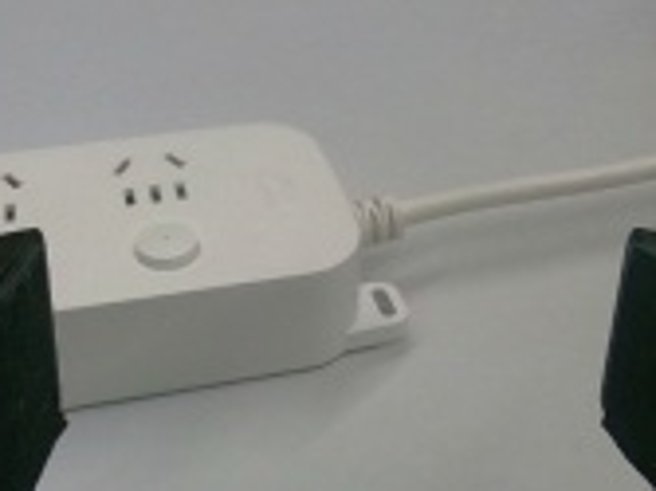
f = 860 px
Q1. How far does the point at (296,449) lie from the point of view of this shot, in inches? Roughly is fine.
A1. It's roughly 7 in from the lens.

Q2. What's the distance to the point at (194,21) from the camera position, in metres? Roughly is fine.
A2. About 0.37 m from the camera.

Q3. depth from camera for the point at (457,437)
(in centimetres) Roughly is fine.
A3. I'd say 19 cm.

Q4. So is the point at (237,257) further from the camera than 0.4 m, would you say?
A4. No

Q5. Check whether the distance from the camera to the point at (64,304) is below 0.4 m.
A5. Yes

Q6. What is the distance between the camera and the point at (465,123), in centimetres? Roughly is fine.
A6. Approximately 31 cm.

